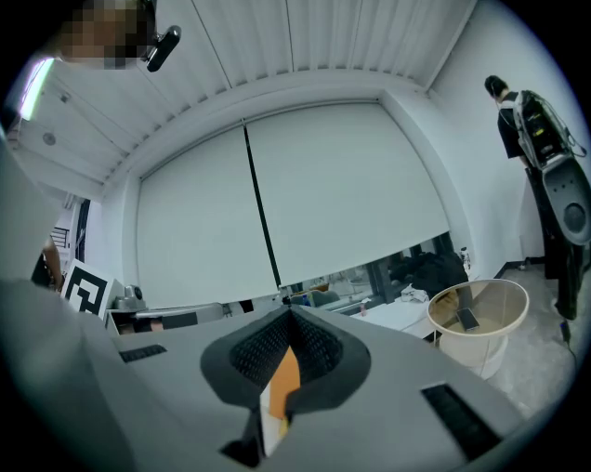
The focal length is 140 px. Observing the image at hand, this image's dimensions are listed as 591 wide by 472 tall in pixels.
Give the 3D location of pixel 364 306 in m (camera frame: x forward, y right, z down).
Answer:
(0.995, 0.555, 0.562)

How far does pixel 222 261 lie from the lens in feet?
3.40

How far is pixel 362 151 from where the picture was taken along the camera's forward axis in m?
1.11

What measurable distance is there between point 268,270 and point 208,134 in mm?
1649

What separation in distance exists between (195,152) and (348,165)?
1.63 meters

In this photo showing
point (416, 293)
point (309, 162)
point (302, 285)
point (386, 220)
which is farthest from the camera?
point (302, 285)

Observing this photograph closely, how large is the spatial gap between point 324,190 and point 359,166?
396 mm

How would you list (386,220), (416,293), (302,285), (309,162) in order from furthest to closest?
(302,285) → (309,162) → (386,220) → (416,293)

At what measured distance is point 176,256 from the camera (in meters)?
1.07

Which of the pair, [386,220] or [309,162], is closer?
[386,220]

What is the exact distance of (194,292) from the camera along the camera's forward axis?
1016 millimetres

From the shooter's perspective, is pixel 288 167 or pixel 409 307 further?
pixel 288 167

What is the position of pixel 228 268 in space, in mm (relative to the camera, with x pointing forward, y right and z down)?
(1026, -528, 260)

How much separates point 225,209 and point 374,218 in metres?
1.21

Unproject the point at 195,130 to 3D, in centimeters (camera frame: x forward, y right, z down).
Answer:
(115.3, -111.9, -118.8)

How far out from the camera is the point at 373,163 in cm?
108.2

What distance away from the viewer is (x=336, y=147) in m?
1.13

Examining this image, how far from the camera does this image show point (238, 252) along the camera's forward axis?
104.0 cm

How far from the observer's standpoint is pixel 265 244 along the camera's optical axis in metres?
1.03

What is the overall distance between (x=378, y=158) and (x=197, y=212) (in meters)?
1.73

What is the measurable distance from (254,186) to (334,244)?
806 millimetres

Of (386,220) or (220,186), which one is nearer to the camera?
(386,220)

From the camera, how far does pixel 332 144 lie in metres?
1.14
